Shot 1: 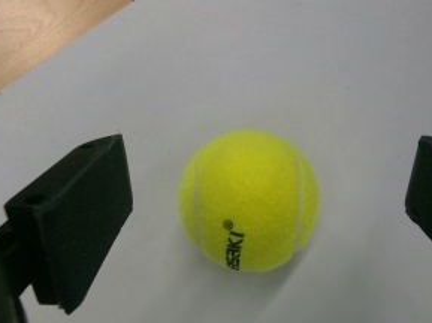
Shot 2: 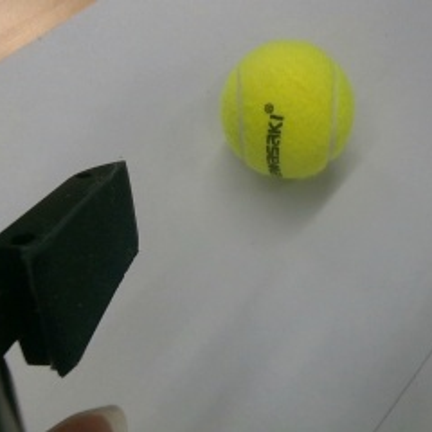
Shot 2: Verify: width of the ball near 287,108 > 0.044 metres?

Yes

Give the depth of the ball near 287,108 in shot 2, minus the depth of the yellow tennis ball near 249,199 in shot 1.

0.040 metres

